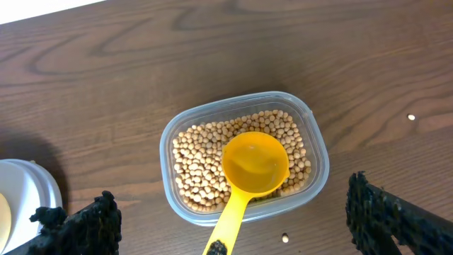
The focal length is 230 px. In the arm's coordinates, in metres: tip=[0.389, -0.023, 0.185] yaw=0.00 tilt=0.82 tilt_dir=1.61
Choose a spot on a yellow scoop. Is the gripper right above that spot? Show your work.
Yellow scoop: at (255, 163)
Spot straight below the gripper: (231, 215)
Error right in the picture: about 0.025 m
Error up in the picture: about 0.050 m
Picture right, in the arm's axes = (cos(yaw), sin(yaw)) = (cos(0.00), sin(0.00)) = (1.000, 0.000)
Picture up, in the arm's axes = (-sin(yaw), cos(yaw)) = (0.000, 1.000)
Move = error right * picture right + error up * picture up = 0.025 * (1.000, 0.000) + 0.050 * (0.000, 1.000) = (0.025, 0.050) m
Goal = tip + move = (0.389, -0.023) + (0.025, 0.050) = (0.414, 0.027) m
Length of the move = sqrt(0.025^2 + 0.050^2) = 0.056 m
Lined up (within 0.02 m)? 0.056 >= 0.02, so no
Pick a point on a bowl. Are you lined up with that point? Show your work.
Bowl: at (227, 109)
Spot straight below the gripper: (231, 215)
Error right in the picture: about -0.003 m
Error up in the picture: about 0.107 m
Picture right, in the arm's axes = (cos(yaw), sin(yaw)) = (cos(0.00), sin(0.00)) = (1.000, 0.000)
Picture up, in the arm's axes = (-sin(yaw), cos(yaw)) = (0.000, 1.000)
Move = error right * picture right + error up * picture up = -0.003 * (1.000, 0.000) + 0.107 * (0.000, 1.000) = (-0.003, 0.107) m
Goal = tip + move = (0.389, -0.023) + (-0.003, 0.107) = (0.386, 0.084) m
Length of the move = sqrt((-0.003)^2 + 0.107^2) = 0.107 m
Lined up (within 0.02 m)? 0.107 >= 0.02, so no
